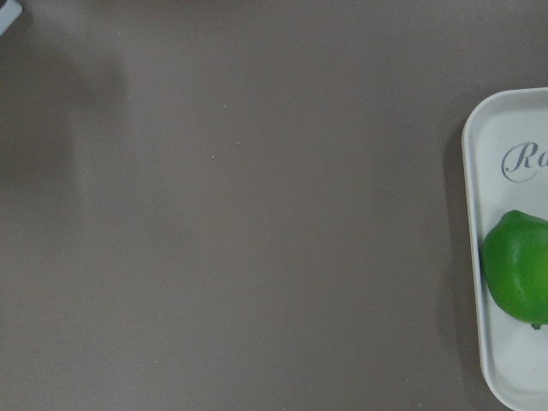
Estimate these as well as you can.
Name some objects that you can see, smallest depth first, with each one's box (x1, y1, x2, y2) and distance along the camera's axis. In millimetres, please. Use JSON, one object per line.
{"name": "green lime", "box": [481, 211, 548, 328], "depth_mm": 257}
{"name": "white plastic object", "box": [462, 88, 548, 411], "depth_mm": 299}

